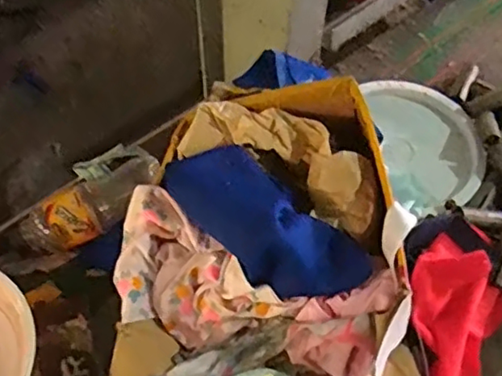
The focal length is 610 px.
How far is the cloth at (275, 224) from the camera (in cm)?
51.3
